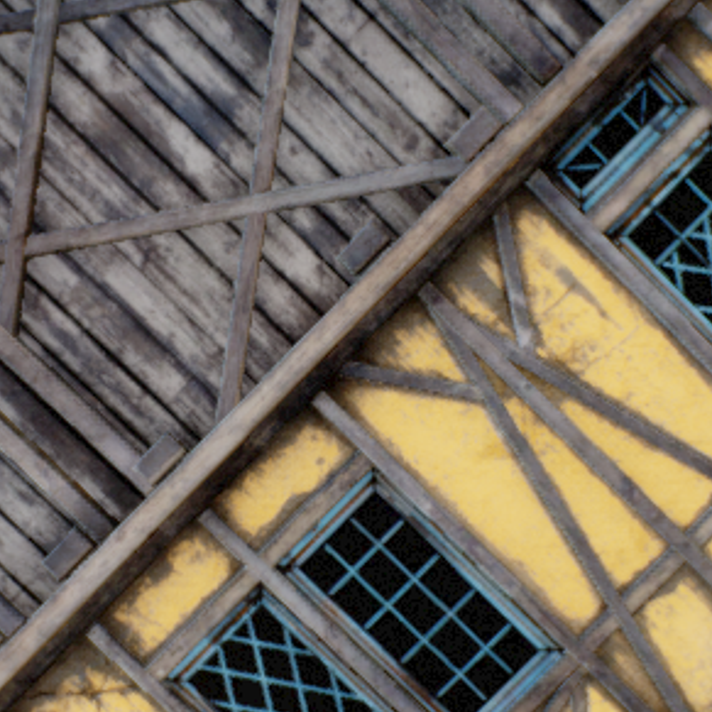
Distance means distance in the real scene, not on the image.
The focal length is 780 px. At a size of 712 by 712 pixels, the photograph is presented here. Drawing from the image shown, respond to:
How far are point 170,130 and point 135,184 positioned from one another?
0.28 m

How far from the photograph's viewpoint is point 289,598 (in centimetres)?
371

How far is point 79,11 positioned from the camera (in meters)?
3.36

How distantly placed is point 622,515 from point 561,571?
403mm

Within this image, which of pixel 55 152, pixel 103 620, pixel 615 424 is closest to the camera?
pixel 55 152

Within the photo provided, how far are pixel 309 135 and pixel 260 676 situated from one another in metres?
2.56

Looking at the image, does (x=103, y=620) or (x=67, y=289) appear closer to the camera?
(x=67, y=289)

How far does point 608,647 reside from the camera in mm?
3907

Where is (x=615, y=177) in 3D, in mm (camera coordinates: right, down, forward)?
(1201, -827, 3878)

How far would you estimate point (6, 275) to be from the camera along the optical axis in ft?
10.9

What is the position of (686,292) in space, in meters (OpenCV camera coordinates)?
(1.55, -0.29, 3.92)

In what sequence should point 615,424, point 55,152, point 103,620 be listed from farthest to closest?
1. point 615,424
2. point 103,620
3. point 55,152

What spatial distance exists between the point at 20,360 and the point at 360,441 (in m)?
1.60

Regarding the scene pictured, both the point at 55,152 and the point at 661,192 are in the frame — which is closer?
the point at 55,152

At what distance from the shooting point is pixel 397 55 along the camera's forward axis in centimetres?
351

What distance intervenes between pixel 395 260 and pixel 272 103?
86cm

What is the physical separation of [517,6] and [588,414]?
187 centimetres

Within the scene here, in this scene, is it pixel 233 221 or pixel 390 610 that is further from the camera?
pixel 390 610

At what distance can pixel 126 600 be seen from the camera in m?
3.67

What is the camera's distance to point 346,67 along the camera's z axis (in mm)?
3491

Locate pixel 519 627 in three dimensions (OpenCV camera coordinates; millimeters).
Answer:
(790, 1346, 3863)

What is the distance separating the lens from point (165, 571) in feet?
12.1

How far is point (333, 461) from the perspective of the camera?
376 cm
